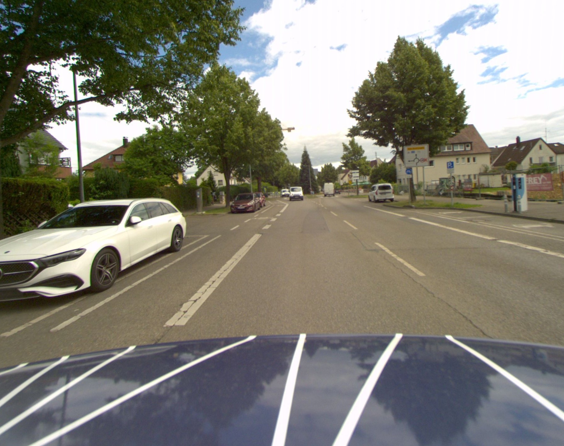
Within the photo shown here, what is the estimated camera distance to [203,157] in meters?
22.0

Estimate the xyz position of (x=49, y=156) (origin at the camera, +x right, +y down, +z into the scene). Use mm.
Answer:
(-18949, -5556, 24457)

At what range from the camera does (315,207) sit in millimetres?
23539

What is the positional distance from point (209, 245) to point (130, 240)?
11.8ft

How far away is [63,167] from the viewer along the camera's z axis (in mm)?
28104

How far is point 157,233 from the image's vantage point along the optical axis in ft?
22.8

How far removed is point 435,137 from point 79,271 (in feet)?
69.5

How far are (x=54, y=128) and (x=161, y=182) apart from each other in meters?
12.7

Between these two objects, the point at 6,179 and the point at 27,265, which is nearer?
the point at 27,265

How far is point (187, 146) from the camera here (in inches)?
905

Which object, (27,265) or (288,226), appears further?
(288,226)

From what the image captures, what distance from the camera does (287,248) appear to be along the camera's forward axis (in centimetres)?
823

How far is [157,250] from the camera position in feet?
22.5

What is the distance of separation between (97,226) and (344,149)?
139ft

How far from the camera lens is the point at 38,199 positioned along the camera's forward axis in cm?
1150

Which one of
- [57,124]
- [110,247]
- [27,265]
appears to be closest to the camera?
[27,265]

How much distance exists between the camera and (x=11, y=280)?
428cm

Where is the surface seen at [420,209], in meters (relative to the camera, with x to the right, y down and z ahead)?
(8.83, -0.85, 17.44)

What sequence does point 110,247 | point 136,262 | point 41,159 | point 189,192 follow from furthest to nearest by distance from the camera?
point 41,159 → point 189,192 → point 136,262 → point 110,247

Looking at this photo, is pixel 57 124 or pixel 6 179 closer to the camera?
pixel 57 124

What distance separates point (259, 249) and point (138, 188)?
602 inches

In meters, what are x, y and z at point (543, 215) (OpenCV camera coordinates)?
(10.76, -0.28, 10.89)

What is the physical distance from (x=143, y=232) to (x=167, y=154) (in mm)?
16863
